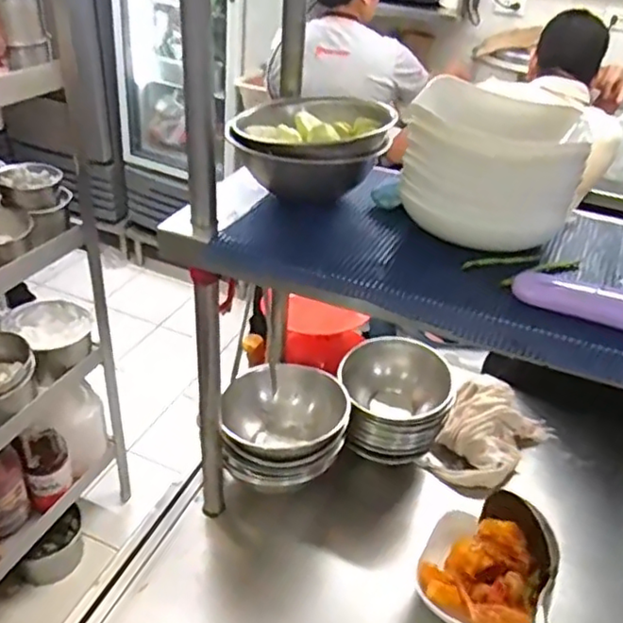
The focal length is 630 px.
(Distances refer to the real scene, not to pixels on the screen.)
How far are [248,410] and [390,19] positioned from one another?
1799mm

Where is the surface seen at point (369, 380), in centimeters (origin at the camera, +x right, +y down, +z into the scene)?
(8.1, 9.7, 88.6)

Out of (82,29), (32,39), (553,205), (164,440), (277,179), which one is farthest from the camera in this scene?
(82,29)

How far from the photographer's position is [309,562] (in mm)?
801

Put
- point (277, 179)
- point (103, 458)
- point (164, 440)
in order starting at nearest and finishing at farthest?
point (277, 179) < point (103, 458) < point (164, 440)

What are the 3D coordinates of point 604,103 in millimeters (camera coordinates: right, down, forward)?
(747, -530, 1614)

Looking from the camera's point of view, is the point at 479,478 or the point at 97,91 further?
the point at 97,91

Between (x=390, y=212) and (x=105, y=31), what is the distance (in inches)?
78.75

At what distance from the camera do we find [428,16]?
2.135 metres

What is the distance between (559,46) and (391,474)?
4.060 ft

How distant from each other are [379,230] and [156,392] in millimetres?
1634

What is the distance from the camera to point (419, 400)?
0.875 m

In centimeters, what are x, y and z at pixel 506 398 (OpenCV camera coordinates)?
(28.2, 12.6, 91.5)

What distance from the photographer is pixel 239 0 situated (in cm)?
198.3

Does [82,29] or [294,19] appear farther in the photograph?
[82,29]

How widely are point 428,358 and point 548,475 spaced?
250mm

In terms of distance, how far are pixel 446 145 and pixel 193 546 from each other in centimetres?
55.8

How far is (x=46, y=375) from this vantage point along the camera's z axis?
1345 millimetres

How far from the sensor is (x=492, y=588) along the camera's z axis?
0.703 meters

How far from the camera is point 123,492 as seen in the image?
1724mm

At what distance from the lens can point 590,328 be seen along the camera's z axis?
0.502m

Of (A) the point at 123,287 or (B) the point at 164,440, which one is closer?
(B) the point at 164,440

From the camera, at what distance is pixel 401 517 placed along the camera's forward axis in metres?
0.851
